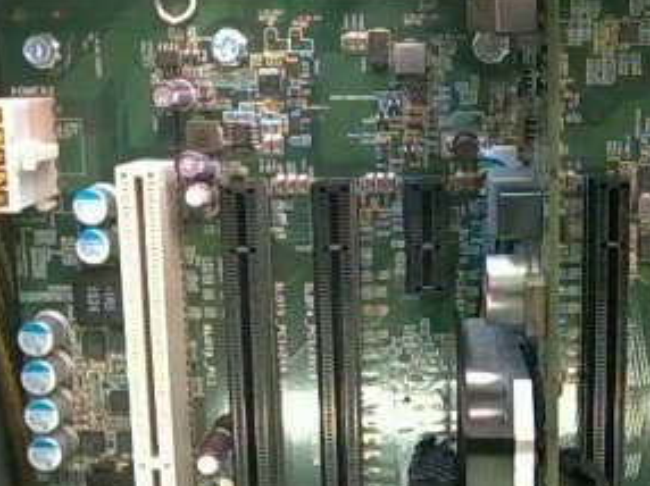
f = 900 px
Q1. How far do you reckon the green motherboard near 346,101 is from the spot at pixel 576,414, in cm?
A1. About 9.0 cm.

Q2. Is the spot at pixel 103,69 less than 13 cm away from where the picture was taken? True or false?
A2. False.

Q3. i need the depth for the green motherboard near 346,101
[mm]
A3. About 202 mm.

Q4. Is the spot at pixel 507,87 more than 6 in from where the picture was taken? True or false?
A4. True.

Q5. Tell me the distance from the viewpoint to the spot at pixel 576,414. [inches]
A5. About 8.1 in.

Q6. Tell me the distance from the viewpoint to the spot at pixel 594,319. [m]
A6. About 0.202 m.

